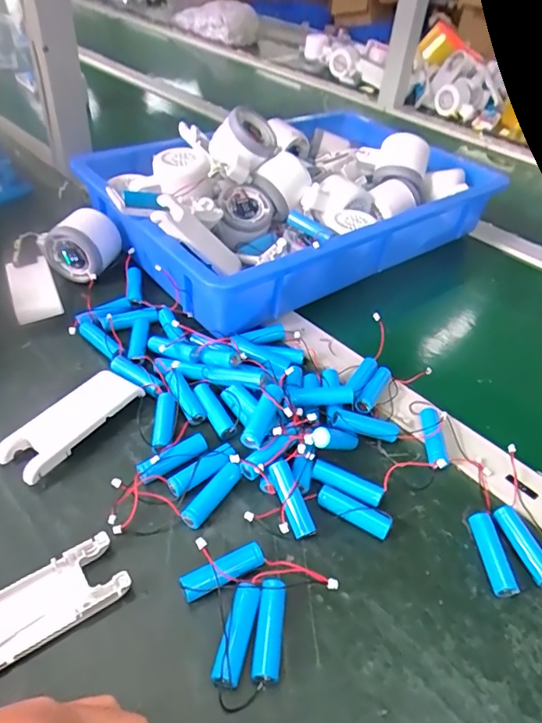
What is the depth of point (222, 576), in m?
0.292
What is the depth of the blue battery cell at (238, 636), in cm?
27.7
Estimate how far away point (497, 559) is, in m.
0.315
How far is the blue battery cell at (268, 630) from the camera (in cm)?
28.0
